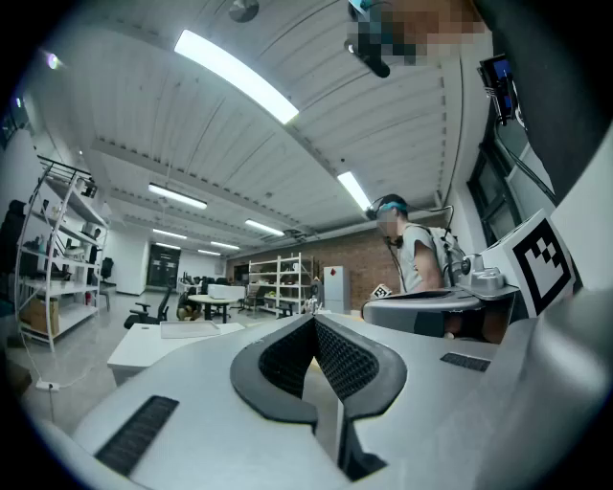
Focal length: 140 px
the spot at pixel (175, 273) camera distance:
4.91 meters
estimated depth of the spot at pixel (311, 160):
1.76 meters
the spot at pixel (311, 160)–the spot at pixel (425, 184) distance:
2.33 meters
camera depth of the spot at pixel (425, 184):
2.31 meters
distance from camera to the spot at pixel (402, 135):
1.43 meters
